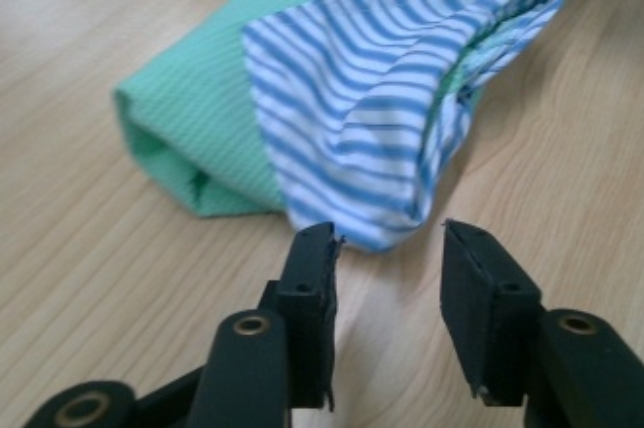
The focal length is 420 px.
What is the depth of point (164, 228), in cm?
15.7
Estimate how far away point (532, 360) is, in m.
0.074
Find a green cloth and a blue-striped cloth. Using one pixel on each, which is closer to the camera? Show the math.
Green cloth: at (183, 102), depth ≈ 14.3 cm
Blue-striped cloth: at (370, 71), depth ≈ 16.4 cm
Comparison: 14.3 < 16.4
Closer: green cloth
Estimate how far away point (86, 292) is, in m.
0.146
